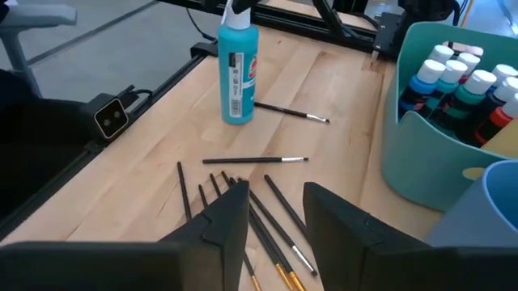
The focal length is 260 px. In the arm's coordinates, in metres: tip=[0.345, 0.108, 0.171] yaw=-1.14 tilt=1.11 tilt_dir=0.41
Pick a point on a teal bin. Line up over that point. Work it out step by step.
Teal bin: pixel (426, 158)
Where the gripper would land: below the picture
Gap right in the picture ≈ 0.166 m
Gap up in the picture ≈ 0.111 m
Picture right, in the arm's axes = (cos(yaw), sin(yaw)) = (cos(-1.14), sin(-1.14)) = (0.418, -0.909)
Picture up, in the arm's axes = (-sin(yaw), cos(yaw)) = (0.909, 0.418)
Move = gap right · picture right + gap up · picture up = 0.166 · (0.418, -0.909) + 0.111 · (0.909, 0.418) = (0.170, -0.104) m
Target = tip + move = (0.345, 0.108) + (0.170, -0.104) = (0.515, 0.004) m
Distance to move = √(0.170² + (-0.104)²) = 0.199 m
Lined up to begin with (within 0.02 m)? 0.199 ≥ 0.02, so no
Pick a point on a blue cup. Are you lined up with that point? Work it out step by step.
Blue cup: pixel (477, 223)
Where the gripper would land: below the picture
Gap right in the picture ≈ 0.164 m
Gap up in the picture ≈ 0.033 m
Picture right, in the arm's axes = (cos(yaw), sin(yaw)) = (cos(-1.14), sin(-1.14)) = (0.418, -0.909)
Picture up, in the arm's axes = (-sin(yaw), cos(yaw)) = (0.909, 0.418)
Move = gap right · picture right + gap up · picture up = 0.164 · (0.418, -0.909) + 0.033 · (0.909, 0.418) = (0.099, -0.135) m
Target = tip + move = (0.345, 0.108) + (0.099, -0.135) = (0.444, -0.027) m
Distance to move = √(0.099² + (-0.135)²) = 0.167 m
Lined up (within 0.02 m)? 0.167 ≥ 0.02, so no
